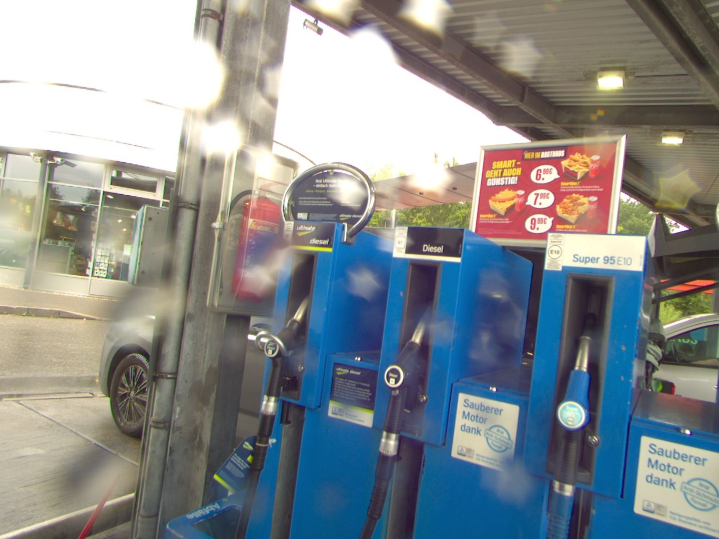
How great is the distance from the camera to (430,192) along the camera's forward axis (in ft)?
47.4

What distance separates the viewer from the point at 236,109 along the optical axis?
2107mm

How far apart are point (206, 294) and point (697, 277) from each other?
2188 millimetres

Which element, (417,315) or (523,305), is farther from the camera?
(417,315)

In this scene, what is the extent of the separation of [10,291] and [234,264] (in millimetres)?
13294

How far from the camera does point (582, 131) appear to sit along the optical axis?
113cm

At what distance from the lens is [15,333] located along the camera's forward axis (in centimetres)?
793

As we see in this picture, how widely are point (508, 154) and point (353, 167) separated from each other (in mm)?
459

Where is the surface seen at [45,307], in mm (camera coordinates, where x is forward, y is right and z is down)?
(10198, -6418, 771)

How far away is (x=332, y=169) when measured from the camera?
52.9 inches

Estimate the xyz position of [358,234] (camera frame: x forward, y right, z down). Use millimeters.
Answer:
(1412, -1, -101)

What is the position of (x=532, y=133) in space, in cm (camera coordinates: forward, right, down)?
(119, 44, -34)

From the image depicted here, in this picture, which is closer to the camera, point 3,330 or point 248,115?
point 248,115

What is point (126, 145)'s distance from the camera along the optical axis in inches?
532

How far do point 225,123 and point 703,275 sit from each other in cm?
217

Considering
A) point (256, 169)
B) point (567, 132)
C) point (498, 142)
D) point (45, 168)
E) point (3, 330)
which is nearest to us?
point (567, 132)

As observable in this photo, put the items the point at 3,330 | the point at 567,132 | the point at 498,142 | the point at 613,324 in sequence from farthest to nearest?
the point at 3,330
the point at 613,324
the point at 498,142
the point at 567,132

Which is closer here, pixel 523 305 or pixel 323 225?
pixel 323 225

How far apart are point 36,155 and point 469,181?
15.4 m

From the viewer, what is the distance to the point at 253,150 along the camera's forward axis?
6.52 ft

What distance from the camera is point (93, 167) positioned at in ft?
48.1

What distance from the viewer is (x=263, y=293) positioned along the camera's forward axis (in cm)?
186

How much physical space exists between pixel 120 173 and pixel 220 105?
1466 cm
